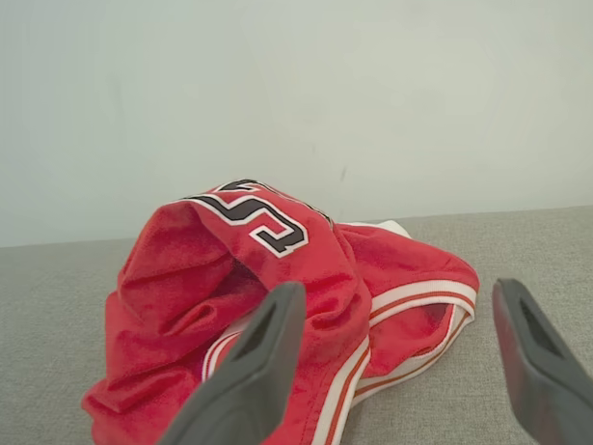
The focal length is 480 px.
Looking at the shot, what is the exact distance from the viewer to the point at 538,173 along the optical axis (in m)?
0.568

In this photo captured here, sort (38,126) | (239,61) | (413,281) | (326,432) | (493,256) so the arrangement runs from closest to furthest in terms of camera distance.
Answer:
1. (326,432)
2. (413,281)
3. (493,256)
4. (239,61)
5. (38,126)

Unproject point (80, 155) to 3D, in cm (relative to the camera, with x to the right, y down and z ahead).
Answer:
(-28.6, -8.7, 74.1)

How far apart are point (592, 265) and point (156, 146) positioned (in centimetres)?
57.1

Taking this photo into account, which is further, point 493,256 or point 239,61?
point 239,61

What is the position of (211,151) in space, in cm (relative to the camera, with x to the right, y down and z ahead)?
(-10.6, -9.2, 68.4)

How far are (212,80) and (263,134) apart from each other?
8.5 centimetres

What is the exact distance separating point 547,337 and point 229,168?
62.6cm

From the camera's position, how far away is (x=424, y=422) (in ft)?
0.759

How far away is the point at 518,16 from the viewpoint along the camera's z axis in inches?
20.22

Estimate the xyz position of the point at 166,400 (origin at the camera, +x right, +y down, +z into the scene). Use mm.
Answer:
(-67, 93, 259)

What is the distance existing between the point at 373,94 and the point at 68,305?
394mm

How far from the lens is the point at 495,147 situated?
573 millimetres

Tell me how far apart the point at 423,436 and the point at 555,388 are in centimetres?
17.9

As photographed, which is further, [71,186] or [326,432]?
[71,186]

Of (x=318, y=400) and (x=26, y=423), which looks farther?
(x=26, y=423)

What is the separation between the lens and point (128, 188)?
742 mm

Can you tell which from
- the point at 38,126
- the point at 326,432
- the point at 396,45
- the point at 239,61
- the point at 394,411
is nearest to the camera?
the point at 326,432

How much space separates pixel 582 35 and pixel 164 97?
514 mm

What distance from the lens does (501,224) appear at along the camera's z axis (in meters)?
0.419

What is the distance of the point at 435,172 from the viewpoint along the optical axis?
0.608 m

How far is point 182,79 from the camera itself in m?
0.655

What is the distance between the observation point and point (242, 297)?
26.6cm
